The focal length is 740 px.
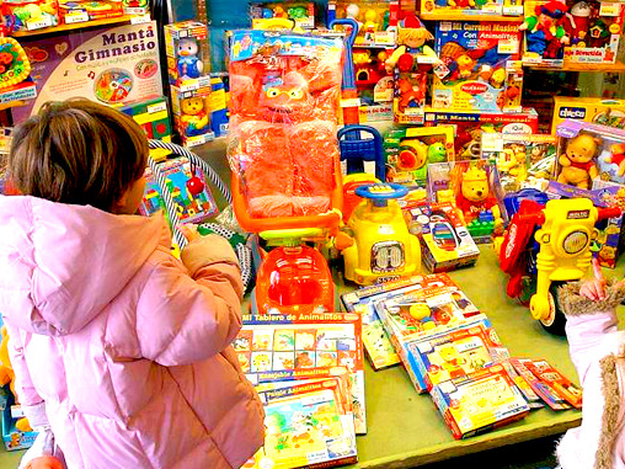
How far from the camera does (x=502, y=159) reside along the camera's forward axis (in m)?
3.32

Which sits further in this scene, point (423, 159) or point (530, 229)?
point (423, 159)

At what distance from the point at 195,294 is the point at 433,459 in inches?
43.8

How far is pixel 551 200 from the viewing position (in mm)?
2844

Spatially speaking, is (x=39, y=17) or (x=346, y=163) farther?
(x=346, y=163)

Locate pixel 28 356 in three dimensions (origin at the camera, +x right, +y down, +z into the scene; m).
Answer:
(-0.54, 0.23, 1.43)

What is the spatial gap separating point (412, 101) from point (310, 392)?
5.59 ft

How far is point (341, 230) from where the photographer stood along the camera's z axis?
296 centimetres

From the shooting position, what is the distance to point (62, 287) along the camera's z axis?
1204 mm

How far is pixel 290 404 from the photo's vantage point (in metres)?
2.17

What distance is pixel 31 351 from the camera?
1419mm

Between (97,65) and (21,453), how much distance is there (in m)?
1.47

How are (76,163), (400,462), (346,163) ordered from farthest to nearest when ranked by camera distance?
(346,163)
(400,462)
(76,163)

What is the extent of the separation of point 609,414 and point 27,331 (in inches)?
46.3

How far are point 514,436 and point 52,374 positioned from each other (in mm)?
1365

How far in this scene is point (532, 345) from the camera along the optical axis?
2539 millimetres

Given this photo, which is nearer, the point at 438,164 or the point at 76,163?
the point at 76,163

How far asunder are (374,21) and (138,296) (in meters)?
2.44

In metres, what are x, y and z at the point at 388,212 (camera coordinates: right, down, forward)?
(0.29, -0.09, 2.84)

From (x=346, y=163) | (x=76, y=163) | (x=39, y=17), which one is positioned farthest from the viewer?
(x=346, y=163)

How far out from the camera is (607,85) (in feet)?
12.6

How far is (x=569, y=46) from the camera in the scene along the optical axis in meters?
3.40

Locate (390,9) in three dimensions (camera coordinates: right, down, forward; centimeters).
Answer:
(36, -103, 336)
